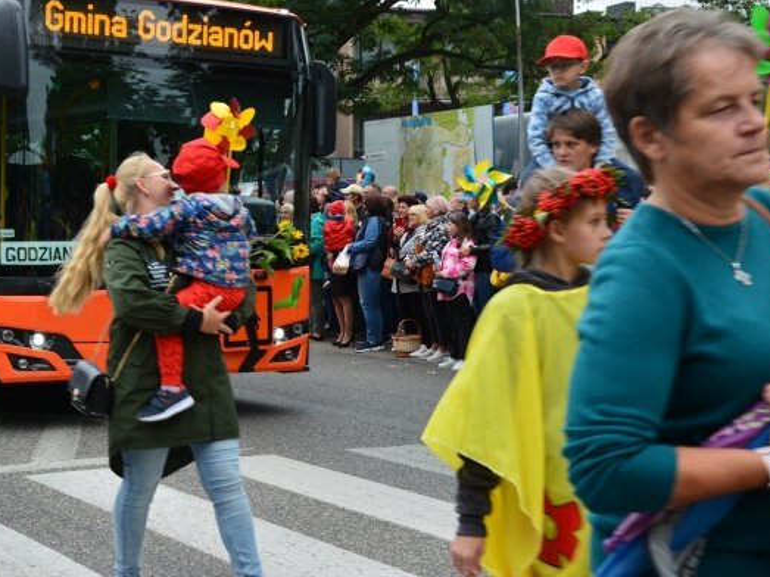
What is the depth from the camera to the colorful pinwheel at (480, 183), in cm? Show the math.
Edge pixels: (507, 172), (477, 207)
True span across the line of sight ≈ 24.1 cm
Span in pixels = √((507 − 477)² + (207 − 172)²) = 46 px
Focal length ≈ 1370 px
Depth = focal length × true span / span in pixels = 1370 × 24.1 / 46 = 717.8 cm
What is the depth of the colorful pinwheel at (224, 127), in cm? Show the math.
Edge pixels: (231, 99), (231, 155)
True span across the line of sight ≈ 26.7 cm
Span in pixels = 155 − 99 = 56 px
Depth = focal length × true span / span in pixels = 1370 × 26.7 / 56 = 653.2 cm
